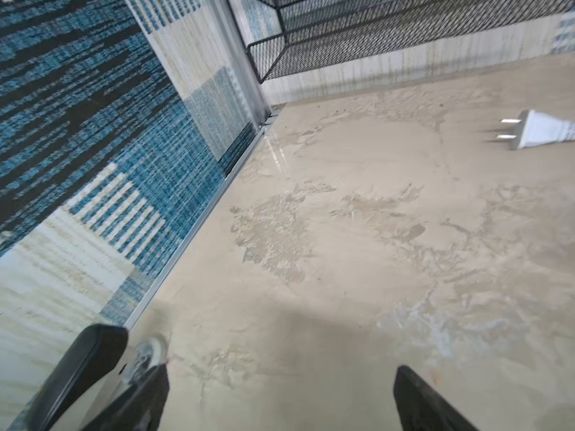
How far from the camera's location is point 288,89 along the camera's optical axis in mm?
454

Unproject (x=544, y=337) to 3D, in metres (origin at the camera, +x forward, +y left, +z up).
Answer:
(0.134, -0.139, -0.061)

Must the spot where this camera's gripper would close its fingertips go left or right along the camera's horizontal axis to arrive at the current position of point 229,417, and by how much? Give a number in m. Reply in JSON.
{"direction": "left", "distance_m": 0.036}

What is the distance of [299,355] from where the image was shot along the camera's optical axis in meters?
0.17

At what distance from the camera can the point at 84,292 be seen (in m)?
0.28

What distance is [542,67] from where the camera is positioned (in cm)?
27.6

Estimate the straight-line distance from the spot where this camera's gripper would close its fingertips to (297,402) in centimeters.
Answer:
7.8

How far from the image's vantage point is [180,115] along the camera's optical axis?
0.36 m

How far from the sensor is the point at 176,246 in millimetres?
361

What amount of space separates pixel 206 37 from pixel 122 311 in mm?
410

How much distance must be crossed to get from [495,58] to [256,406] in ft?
1.56

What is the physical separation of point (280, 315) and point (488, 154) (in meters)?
0.23

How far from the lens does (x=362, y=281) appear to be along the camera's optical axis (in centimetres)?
19.4

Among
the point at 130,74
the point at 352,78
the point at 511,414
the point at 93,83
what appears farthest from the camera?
the point at 352,78

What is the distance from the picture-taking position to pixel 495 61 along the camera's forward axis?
33.0 cm

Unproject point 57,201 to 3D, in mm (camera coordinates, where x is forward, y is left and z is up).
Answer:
(251, 245, 14)

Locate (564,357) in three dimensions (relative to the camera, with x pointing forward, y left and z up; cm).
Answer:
(12.5, -13.9, -6.6)

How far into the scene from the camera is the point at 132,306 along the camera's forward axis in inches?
12.84

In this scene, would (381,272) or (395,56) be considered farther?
(395,56)

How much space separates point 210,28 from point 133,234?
1.107ft

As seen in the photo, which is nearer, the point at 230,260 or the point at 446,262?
the point at 446,262

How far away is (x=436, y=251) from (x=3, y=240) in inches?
14.90

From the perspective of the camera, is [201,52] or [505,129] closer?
[505,129]

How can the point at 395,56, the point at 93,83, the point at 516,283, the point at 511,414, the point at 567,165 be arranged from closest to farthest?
the point at 511,414, the point at 516,283, the point at 567,165, the point at 93,83, the point at 395,56

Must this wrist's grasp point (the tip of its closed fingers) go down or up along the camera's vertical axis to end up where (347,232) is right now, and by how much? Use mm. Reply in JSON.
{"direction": "up", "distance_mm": 34}

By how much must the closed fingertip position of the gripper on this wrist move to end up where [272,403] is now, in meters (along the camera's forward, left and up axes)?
(0.057, 0.008, -0.062)

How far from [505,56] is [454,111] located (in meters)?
0.14
